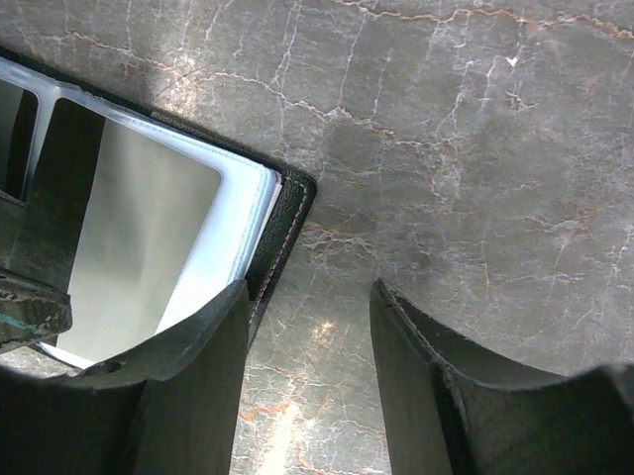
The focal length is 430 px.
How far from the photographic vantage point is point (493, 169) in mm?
139

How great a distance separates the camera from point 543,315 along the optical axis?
153mm

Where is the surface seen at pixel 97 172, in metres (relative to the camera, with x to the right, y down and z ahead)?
(-0.071, -0.021, 0.138)

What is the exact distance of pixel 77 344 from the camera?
0.160 meters

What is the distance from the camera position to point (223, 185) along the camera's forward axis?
14.0 cm

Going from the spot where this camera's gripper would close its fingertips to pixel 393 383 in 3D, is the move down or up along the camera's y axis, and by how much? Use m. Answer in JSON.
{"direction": "down", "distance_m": 0.018}

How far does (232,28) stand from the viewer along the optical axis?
0.427 feet

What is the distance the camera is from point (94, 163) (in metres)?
0.137

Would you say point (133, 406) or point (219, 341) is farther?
point (219, 341)

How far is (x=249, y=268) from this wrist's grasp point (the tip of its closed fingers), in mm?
22

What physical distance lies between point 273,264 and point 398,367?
66 mm

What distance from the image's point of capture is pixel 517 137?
136 millimetres

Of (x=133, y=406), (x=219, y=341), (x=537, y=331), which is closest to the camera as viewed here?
(x=133, y=406)

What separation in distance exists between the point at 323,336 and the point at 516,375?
0.097 meters

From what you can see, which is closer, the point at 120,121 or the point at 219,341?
the point at 219,341

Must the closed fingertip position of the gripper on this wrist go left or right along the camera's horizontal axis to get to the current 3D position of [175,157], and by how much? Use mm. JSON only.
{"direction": "left", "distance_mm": 42}

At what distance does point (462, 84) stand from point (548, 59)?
0.026 metres

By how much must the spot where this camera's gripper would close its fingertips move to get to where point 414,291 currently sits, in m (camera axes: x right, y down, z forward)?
(0.038, 0.002, 0.003)

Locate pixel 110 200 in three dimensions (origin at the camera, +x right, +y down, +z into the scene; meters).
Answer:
(-0.068, -0.012, 0.141)

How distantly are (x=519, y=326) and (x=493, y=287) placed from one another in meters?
0.019

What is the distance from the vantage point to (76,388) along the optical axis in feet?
0.138

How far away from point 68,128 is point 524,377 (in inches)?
5.56

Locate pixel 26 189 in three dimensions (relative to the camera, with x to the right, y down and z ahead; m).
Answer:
(-0.095, -0.016, 0.138)

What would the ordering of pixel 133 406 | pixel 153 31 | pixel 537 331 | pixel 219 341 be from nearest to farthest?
pixel 133 406, pixel 219 341, pixel 153 31, pixel 537 331

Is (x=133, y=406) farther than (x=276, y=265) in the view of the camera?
No

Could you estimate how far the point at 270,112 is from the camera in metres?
0.137

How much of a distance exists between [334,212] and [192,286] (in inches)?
2.24
